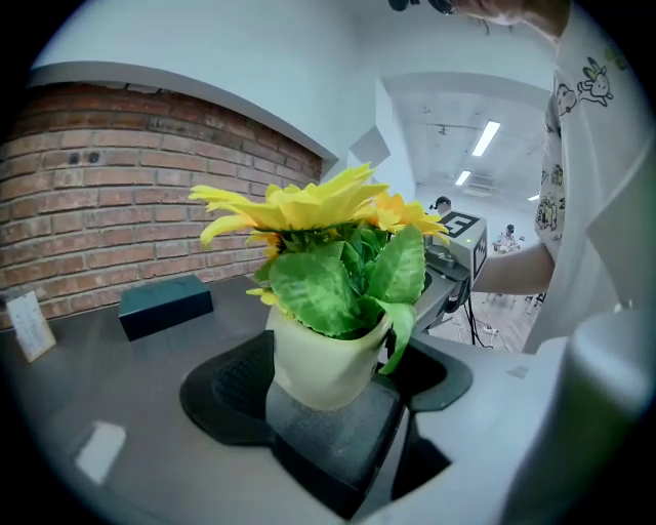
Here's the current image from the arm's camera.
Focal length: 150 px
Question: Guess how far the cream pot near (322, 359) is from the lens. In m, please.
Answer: That's 0.065 m.

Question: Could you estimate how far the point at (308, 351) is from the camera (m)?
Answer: The point at (308, 351) sits about 0.066 m away.

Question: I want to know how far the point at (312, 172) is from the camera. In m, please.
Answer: I'd say 0.856 m.

